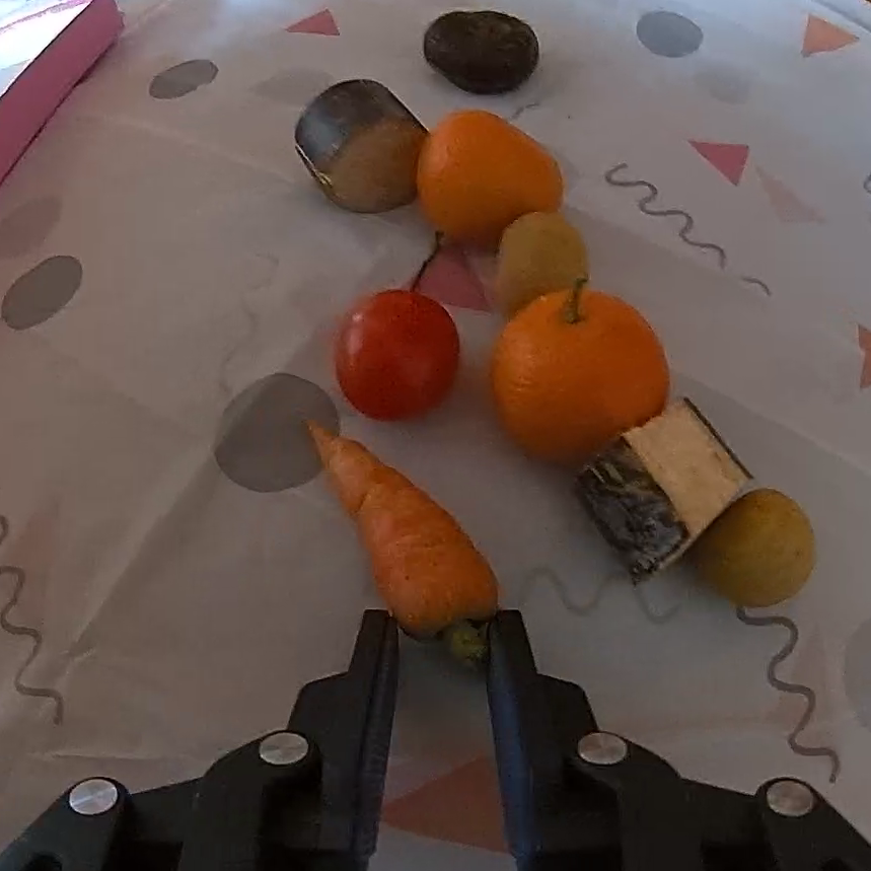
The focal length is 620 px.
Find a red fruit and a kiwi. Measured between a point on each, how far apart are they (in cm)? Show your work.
Red fruit: pixel (397, 354), depth ~ 13.3 cm
Kiwi: pixel (538, 258), depth ~ 14.3 cm
Gap in the image plane ~ 4.2 cm
Depth gap = 14.3 - 13.3 = 1.0 cm
Straight-line distance = sqrt(gap in the image plane**2 + depth gap**2) = sqrt(4.2**2 + 1.0**2) = 4.3 cm
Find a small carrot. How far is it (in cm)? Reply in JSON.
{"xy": [413, 526], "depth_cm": 12.1}
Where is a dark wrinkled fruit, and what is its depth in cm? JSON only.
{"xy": [481, 50], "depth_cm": 19.3}
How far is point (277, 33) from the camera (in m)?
0.23
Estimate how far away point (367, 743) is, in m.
0.08
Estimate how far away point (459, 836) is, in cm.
10.8
